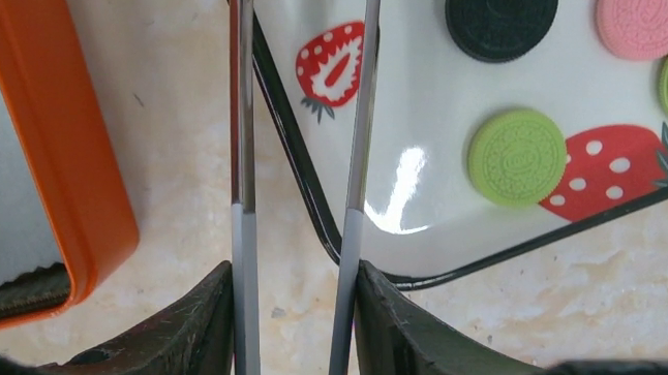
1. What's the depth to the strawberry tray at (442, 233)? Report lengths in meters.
0.215 meters
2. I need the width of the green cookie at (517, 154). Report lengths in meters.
0.045 meters
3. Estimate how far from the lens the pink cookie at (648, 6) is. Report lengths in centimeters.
19.2 centimeters
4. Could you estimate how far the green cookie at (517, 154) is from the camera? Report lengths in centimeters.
20.1 centimeters
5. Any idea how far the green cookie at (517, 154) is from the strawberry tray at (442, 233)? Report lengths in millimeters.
50 millimeters
